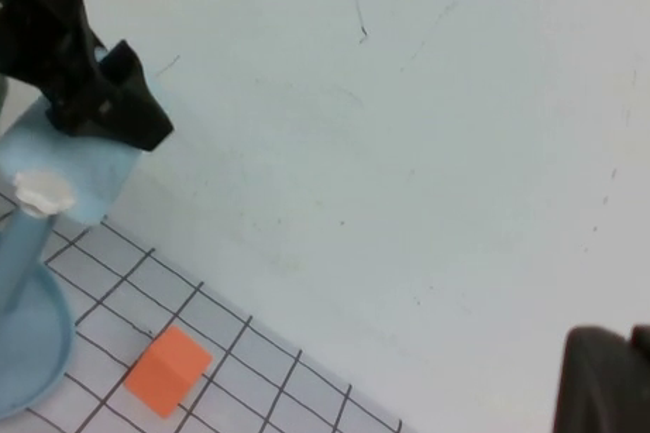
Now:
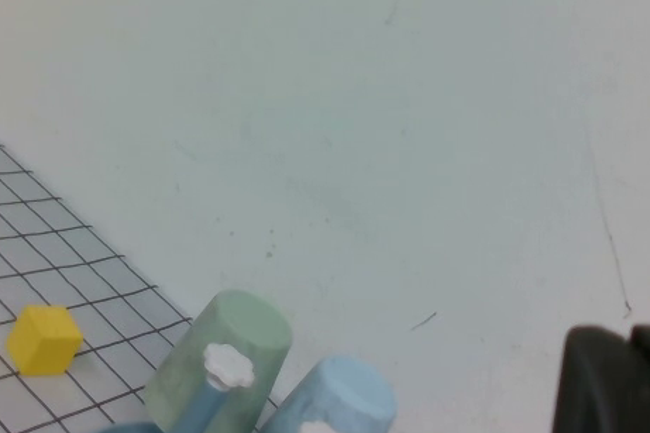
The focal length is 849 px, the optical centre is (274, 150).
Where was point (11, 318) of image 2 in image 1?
out of view
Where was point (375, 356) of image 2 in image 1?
hidden
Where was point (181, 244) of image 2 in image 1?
out of view
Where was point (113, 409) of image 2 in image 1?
out of view
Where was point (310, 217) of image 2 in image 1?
out of view
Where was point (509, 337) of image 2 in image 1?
[249, 70]
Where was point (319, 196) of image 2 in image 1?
out of view
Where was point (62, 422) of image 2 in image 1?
out of view
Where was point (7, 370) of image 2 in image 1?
out of view
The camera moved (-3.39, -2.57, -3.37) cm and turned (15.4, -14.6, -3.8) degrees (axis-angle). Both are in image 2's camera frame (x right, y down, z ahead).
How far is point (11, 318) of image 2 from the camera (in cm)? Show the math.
Same point in image 1: out of view, so can't triangulate
Depth by eye ≈ 58.8 cm
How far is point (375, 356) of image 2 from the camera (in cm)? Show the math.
Same point in image 1: hidden, so can't triangulate
Depth by eye ≈ 63.1 cm
